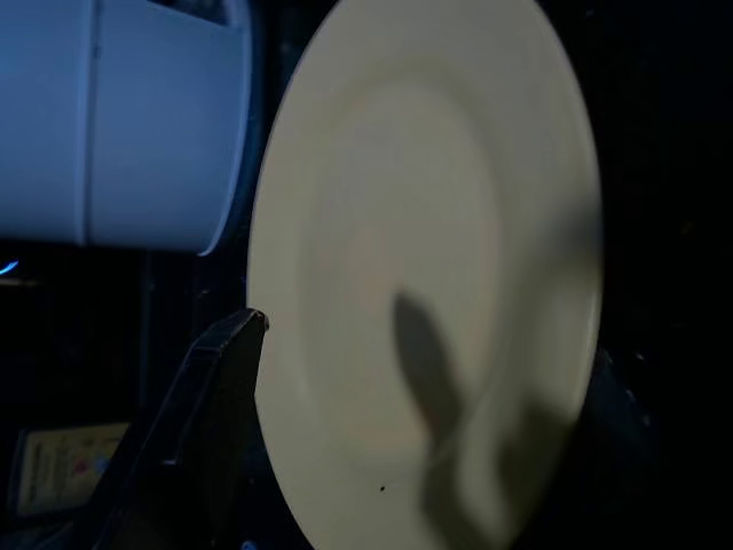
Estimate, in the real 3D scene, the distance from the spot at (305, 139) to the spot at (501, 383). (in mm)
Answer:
~147 mm.
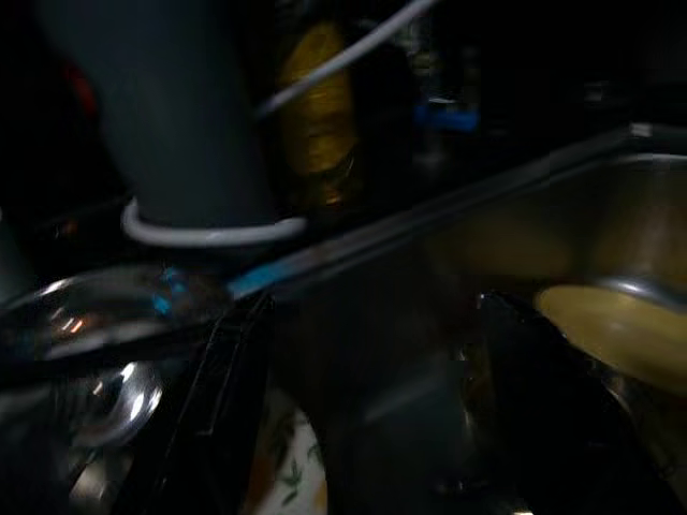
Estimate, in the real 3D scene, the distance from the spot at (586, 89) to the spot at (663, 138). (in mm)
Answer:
~111 mm.
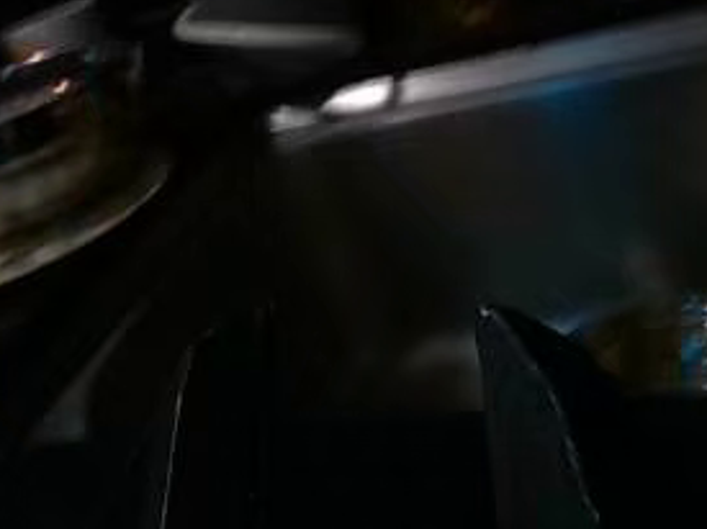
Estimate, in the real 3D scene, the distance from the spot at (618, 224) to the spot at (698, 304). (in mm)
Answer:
~72 mm.
